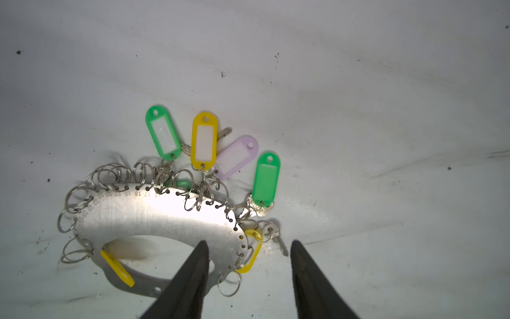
If this photo were flipped top-to-bottom, would the yellow tag seen at (121,271) appear to the left or right of the light yellow-tagged key seen at (252,233)? left
Going straight to the light yellow-tagged key seen at (252,233) from the green tag seen at (158,121), does the wrist move toward the image's left or right side? right
Sweeping the lilac tag seen at (241,152) farther from the yellow tag seen at (121,271): fingers go on which side of the lilac tag seen at (241,152), right or left, in the camera view? left
